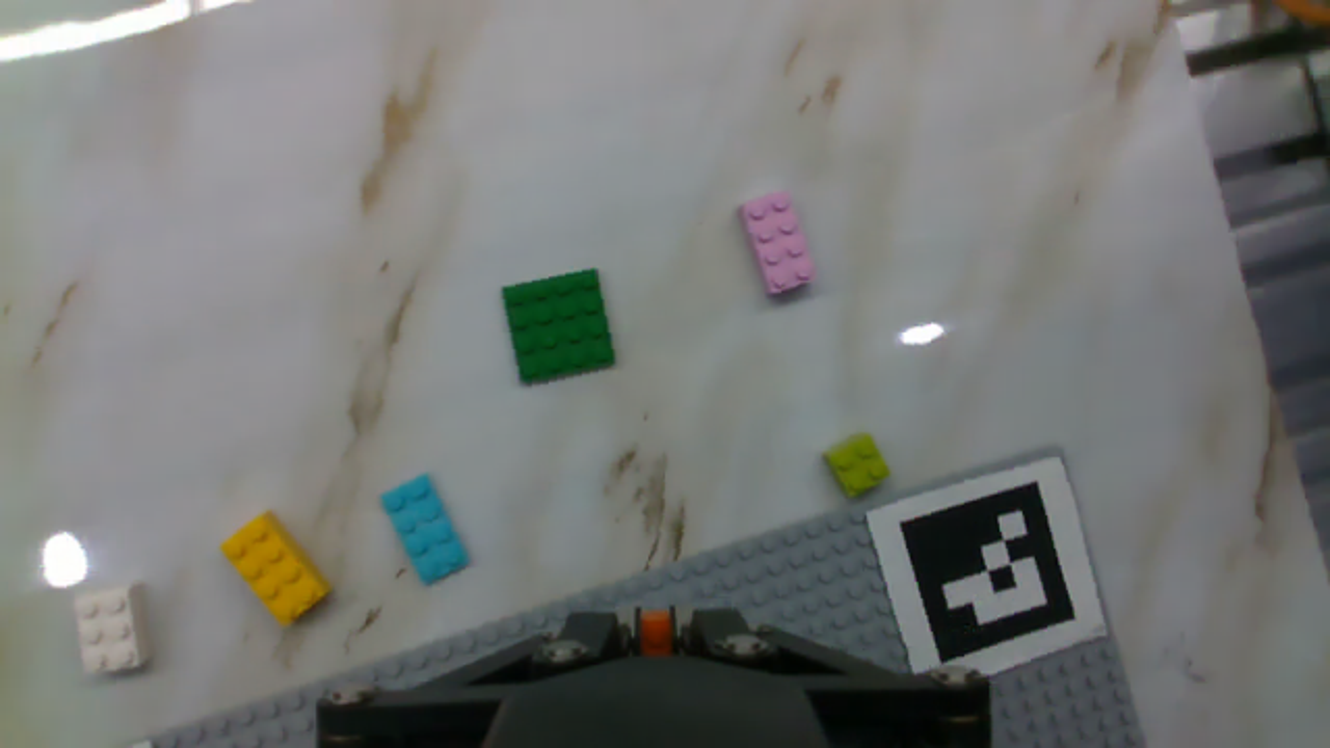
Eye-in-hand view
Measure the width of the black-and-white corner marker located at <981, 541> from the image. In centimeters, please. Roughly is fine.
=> 7 centimeters.
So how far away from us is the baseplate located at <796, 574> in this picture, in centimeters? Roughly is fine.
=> 32 centimeters.
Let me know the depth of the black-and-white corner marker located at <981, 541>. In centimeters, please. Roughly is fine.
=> 32 centimeters.
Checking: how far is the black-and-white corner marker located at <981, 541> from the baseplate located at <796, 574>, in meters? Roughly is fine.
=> 0.07 meters.
